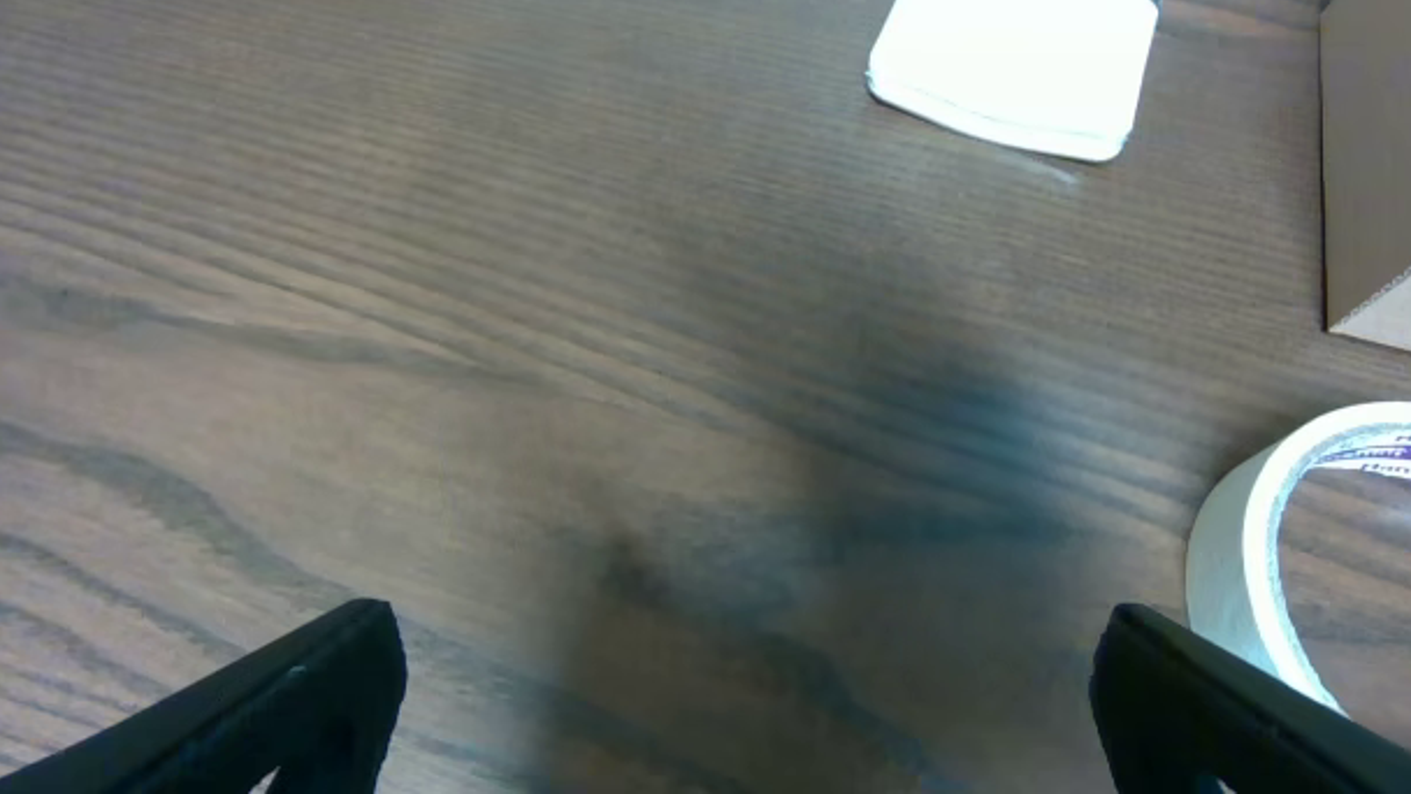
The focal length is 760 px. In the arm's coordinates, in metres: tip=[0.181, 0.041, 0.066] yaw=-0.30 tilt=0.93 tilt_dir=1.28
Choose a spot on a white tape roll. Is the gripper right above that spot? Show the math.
White tape roll: at (1409, 442)
Going straight down, the gripper lands at: (739, 695)
Gap right in the image ≈ 0.152 m
Gap up in the image ≈ 0.053 m
Image right, in the arm's axes = (cos(yaw), sin(yaw)) = (cos(-0.30), sin(-0.30)) = (0.955, -0.296)
Image up, in the arm's axes = (-sin(yaw), cos(yaw)) = (0.296, 0.955)
Move = gap right × image right + gap up × image up = 0.152 × (0.955, -0.296) + 0.053 × (0.296, 0.955) = (0.161, 0.006) m
New position = tip + move = (0.181, 0.041) + (0.161, 0.006) = (0.342, 0.047) m
Distance to move = √(0.161² + 0.006²) = 0.161 m
Lined up (within 0.02 m)? 0.161 ≥ 0.02, so no
